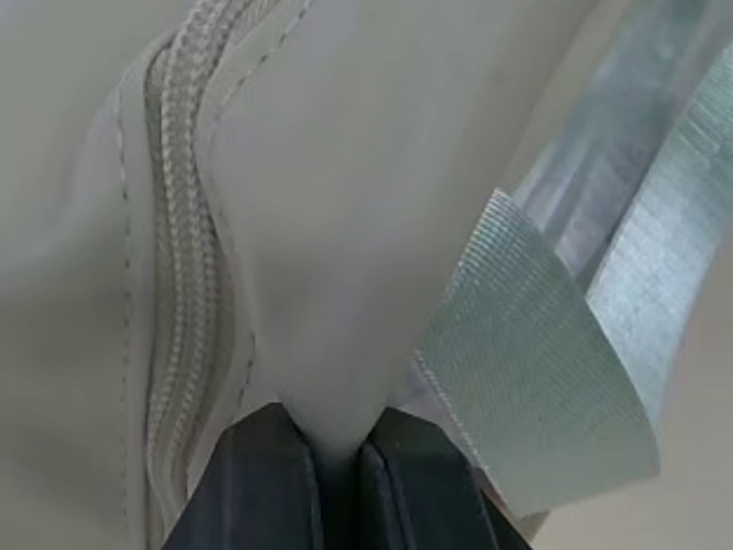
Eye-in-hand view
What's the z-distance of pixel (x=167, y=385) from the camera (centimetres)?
About 10.6 centimetres
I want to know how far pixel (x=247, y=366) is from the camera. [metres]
About 0.099 metres
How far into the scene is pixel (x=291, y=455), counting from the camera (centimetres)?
About 7.6 centimetres
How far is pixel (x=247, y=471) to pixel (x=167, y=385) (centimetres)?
About 3.5 centimetres
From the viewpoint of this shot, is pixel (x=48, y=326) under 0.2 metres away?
Yep
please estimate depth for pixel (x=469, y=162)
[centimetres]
About 8.8 centimetres
